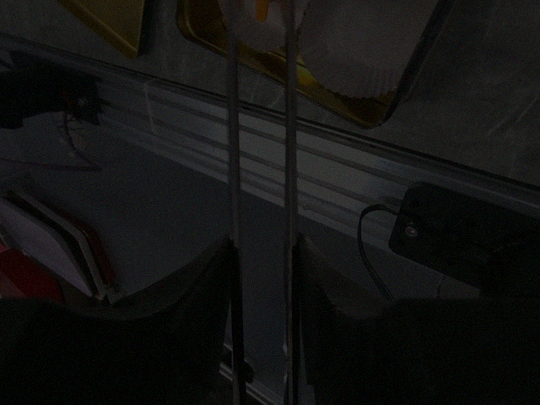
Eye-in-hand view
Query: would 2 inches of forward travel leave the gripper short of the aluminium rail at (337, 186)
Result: Yes.
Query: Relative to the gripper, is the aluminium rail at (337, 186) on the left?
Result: No.
